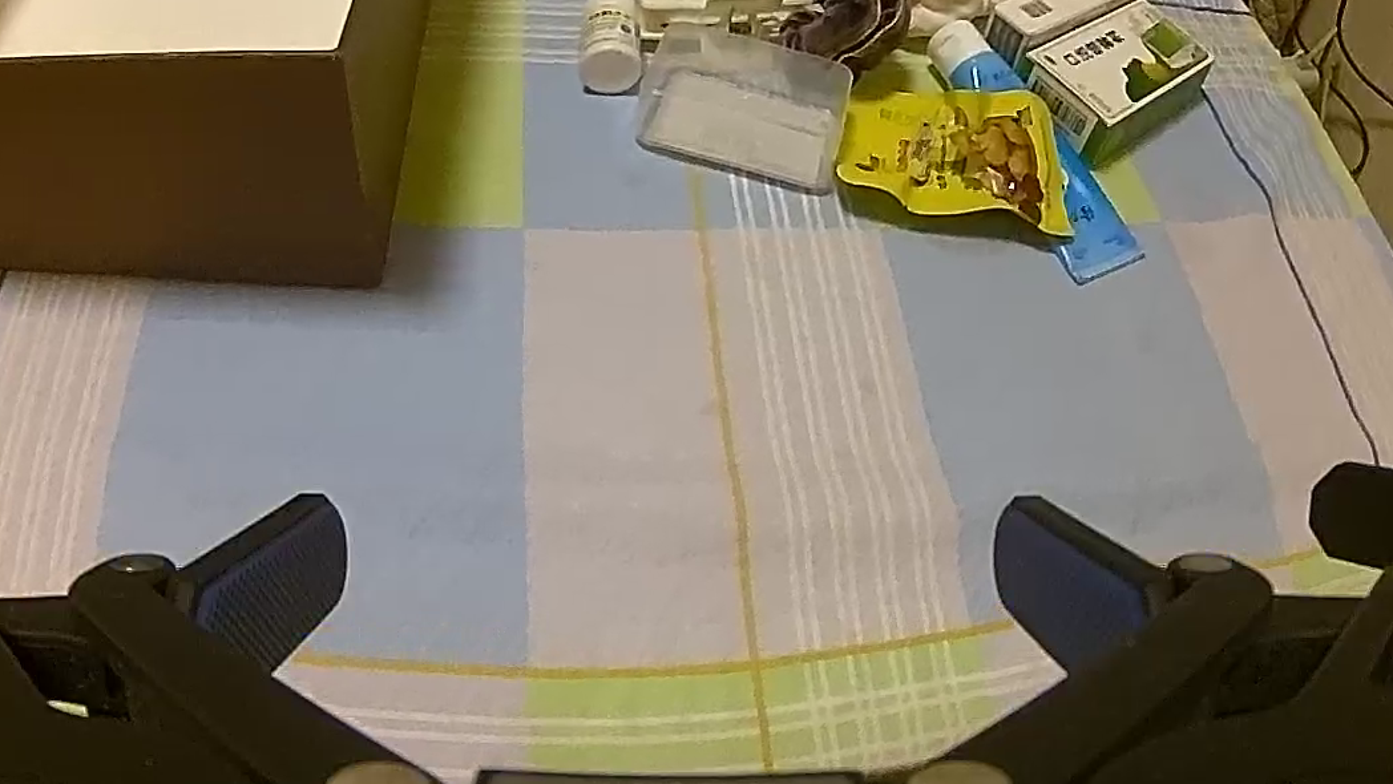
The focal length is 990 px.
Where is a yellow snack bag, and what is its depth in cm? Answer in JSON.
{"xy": [935, 149], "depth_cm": 41.1}
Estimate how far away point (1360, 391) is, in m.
0.378
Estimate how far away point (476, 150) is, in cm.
40.2
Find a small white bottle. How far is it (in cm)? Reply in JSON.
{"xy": [610, 47], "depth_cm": 41.4}
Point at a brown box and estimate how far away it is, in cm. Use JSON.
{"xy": [122, 17], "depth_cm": 42.2}
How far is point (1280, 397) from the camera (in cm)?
37.1
